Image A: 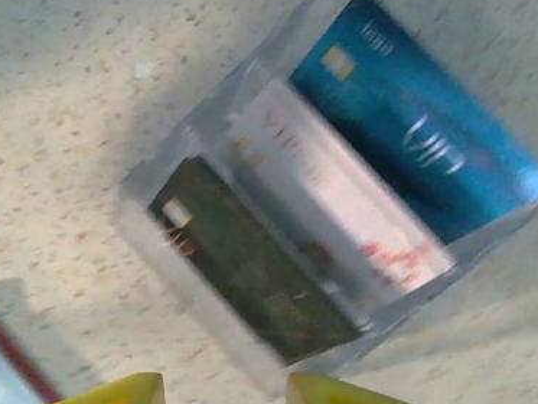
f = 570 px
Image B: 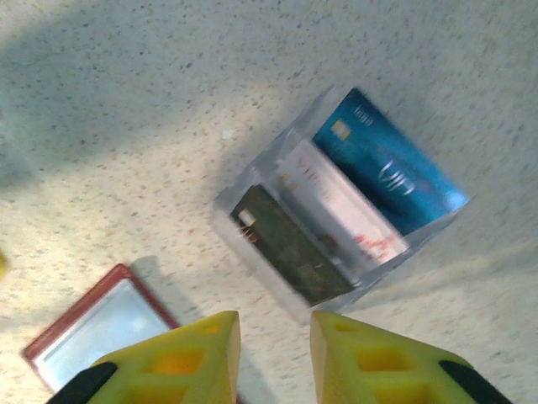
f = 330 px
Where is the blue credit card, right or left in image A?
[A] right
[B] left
A
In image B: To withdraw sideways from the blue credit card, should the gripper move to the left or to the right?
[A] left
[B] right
A
